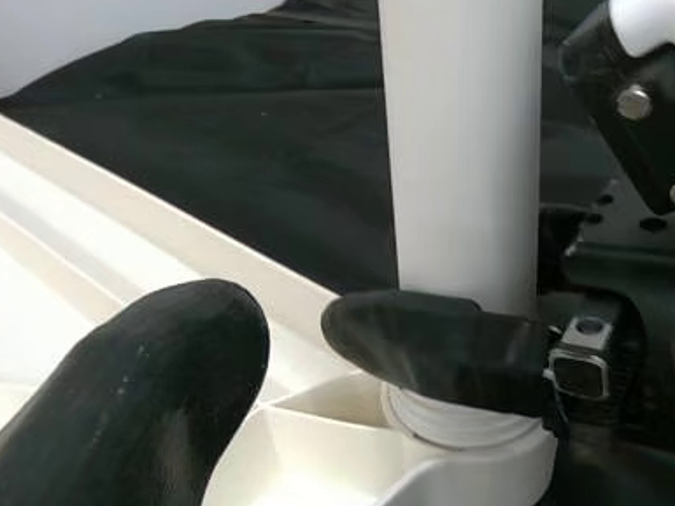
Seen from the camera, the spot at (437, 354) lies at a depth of 176 millimetres.
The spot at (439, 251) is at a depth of 178 millimetres.
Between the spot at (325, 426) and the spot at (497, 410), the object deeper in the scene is the spot at (325, 426).
